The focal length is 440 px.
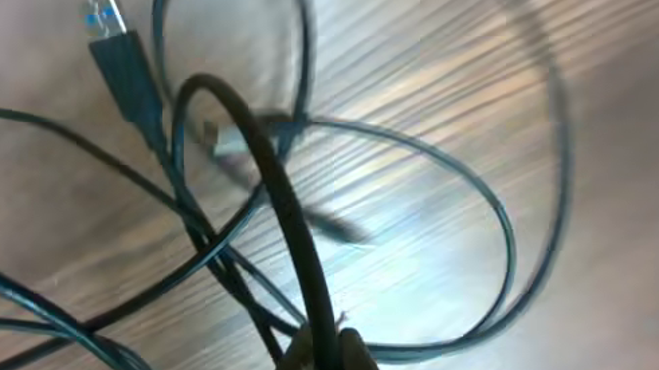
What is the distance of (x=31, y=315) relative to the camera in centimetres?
22.2

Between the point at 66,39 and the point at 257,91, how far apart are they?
8.3 cm

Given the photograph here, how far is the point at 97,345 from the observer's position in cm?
23.5

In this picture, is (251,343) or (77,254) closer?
(77,254)

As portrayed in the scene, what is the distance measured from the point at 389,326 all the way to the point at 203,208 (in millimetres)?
138

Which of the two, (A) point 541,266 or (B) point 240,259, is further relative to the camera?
(A) point 541,266

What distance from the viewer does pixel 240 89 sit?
0.210 meters

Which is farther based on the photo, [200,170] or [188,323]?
[188,323]

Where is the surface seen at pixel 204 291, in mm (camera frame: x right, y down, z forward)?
(-68, 59, 239)

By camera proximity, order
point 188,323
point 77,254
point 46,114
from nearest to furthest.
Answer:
1. point 46,114
2. point 77,254
3. point 188,323

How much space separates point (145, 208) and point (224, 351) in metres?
0.098

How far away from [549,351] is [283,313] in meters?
0.203

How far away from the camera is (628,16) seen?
0.793 feet

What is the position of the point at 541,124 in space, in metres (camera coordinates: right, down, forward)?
(0.123, -0.035, 0.251)

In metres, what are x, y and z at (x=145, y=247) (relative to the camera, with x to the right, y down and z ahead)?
(-0.094, 0.032, 0.224)

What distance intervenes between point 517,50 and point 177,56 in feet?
0.572

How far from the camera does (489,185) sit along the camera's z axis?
25.7 centimetres

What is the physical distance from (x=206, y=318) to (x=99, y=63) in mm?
142

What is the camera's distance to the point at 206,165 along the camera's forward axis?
21.8 cm

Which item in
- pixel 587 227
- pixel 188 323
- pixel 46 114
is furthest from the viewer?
pixel 587 227

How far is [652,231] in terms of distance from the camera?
297 mm

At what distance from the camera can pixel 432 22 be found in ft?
0.721

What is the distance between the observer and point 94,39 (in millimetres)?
191
